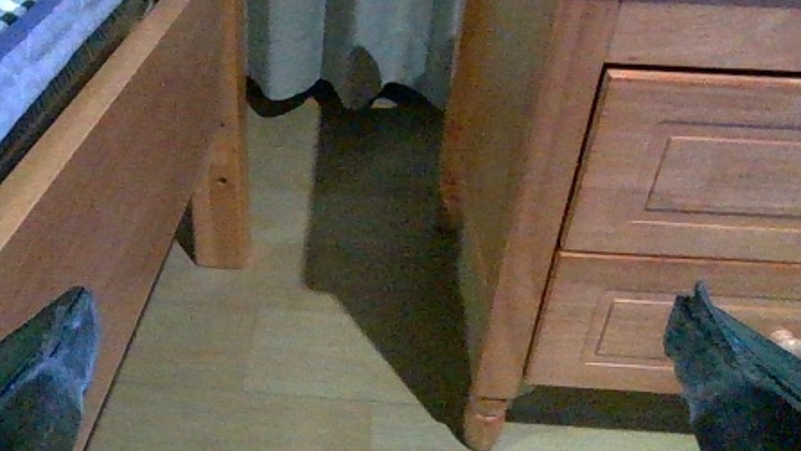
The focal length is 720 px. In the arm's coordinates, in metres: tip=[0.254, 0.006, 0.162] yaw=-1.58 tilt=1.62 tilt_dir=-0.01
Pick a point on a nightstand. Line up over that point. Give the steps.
Nightstand: at (532, 85)
Where the gripper would land: below the image
Error right in the image ≈ 0.139 m
Error up in the image ≈ 0.368 m
Image right, in the arm's axes = (cos(yaw), sin(yaw)) = (cos(-1.58), sin(-1.58)) = (-0.009, -1.000)
Image up, in the arm's axes = (-sin(yaw), cos(yaw)) = (1.000, -0.009)
Move = error right · image right + error up · image up = 0.139 · (-0.009, -1.000) + 0.368 · (1.000, -0.009) = (0.367, -0.142) m
Goal = tip + move = (0.254, 0.006) + (0.367, -0.142) = (0.621, -0.136) m
Distance to move = √(0.367² + (-0.142)²) = 0.394 m
Lined up already (within 0.02 m)? 0.394 ≥ 0.02, so no
